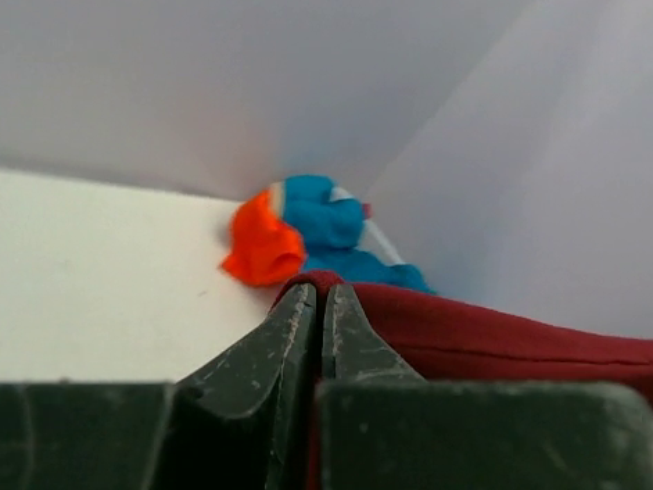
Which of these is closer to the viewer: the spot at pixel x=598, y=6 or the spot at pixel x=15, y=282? the spot at pixel x=15, y=282
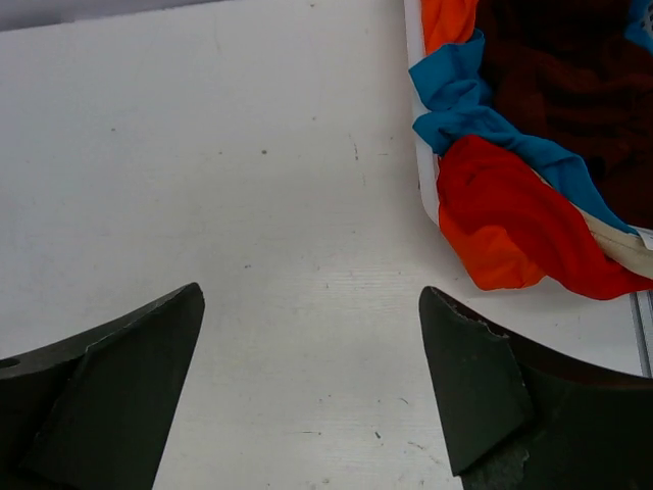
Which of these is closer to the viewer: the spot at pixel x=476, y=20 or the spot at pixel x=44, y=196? the spot at pixel x=476, y=20
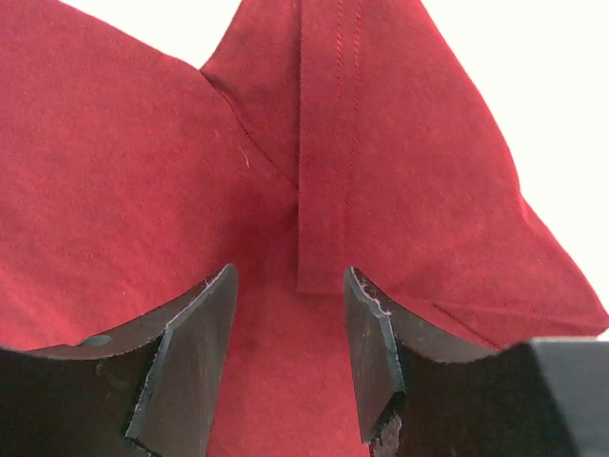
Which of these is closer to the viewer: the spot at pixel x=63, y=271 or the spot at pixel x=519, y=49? the spot at pixel x=519, y=49
